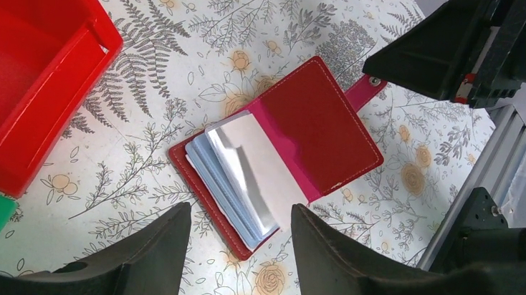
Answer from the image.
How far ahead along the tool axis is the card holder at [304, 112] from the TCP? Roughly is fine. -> About 11 centimetres along the axis.
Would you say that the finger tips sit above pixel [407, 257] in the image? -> Yes.
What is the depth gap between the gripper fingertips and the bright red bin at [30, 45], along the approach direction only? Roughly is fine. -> 12 centimetres along the approach axis.
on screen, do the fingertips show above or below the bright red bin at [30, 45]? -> In the image, the fingertips are below the bright red bin at [30, 45].
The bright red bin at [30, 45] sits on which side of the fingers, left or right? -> My answer: left.
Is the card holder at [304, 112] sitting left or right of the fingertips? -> Confirmed: right.
